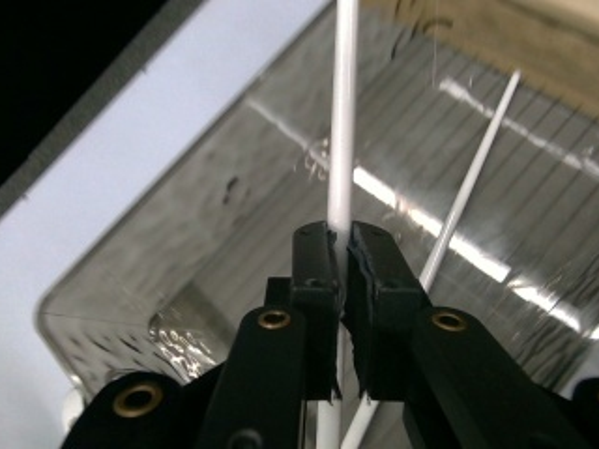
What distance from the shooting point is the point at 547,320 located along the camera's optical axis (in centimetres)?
18.5

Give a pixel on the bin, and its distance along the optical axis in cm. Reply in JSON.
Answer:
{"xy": [135, 272], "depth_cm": 19.6}

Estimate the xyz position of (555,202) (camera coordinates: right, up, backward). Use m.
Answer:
(0.125, 0.011, -0.199)

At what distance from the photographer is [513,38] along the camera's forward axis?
220 mm

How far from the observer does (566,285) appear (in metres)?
0.187

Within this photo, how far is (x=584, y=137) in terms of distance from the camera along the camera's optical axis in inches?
8.05

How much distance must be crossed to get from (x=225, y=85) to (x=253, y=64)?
0.023 m

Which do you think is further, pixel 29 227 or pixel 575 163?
pixel 29 227

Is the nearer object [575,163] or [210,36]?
[575,163]

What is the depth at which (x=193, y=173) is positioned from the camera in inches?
7.21

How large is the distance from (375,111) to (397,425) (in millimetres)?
167

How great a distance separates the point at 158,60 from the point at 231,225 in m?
0.149

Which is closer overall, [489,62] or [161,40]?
[489,62]

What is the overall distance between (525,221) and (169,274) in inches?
7.26

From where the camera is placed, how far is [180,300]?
0.234m

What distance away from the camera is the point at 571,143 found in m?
0.205

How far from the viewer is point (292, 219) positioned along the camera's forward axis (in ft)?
0.758

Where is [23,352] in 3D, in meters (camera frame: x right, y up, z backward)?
(-0.173, -0.080, -0.252)
